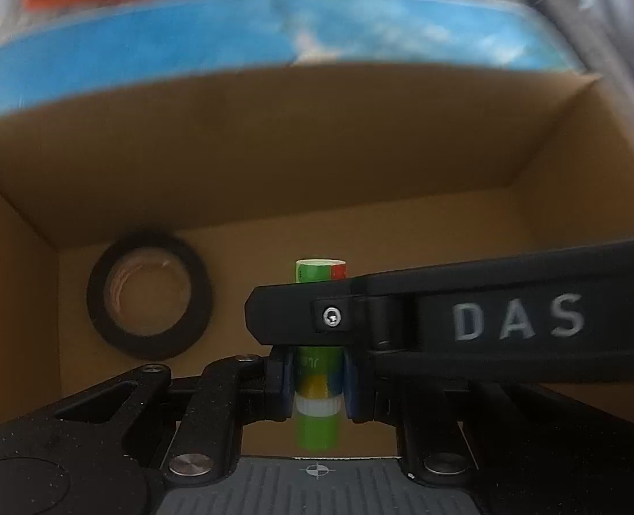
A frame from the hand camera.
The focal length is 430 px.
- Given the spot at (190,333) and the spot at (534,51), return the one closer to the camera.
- The spot at (190,333).
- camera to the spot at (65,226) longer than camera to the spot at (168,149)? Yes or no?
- Yes.
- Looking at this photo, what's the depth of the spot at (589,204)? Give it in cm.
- About 20.5 cm.
